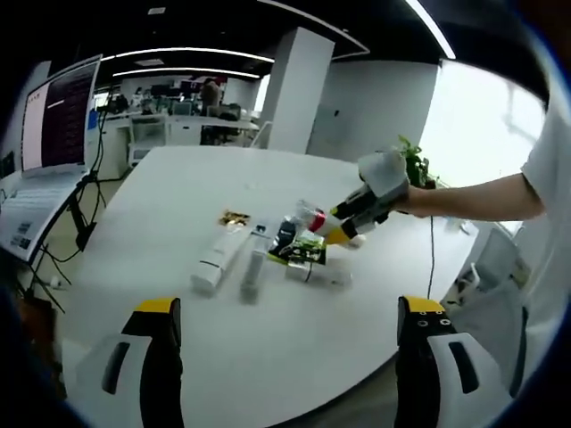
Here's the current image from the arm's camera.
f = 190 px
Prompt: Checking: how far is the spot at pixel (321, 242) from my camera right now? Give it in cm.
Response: I'd say 43.6 centimetres.

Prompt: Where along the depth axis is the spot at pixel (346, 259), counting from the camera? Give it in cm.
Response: I'd say 40.8 centimetres.

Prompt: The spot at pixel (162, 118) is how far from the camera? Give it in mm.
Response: The spot at pixel (162, 118) sits about 1305 millimetres away.

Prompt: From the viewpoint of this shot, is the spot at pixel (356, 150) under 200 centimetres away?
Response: No

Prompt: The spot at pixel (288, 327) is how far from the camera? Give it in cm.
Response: The camera is 24.0 centimetres from the spot at pixel (288, 327).

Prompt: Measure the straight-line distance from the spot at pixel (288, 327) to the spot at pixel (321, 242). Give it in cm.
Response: Somewhere around 23.3 centimetres.

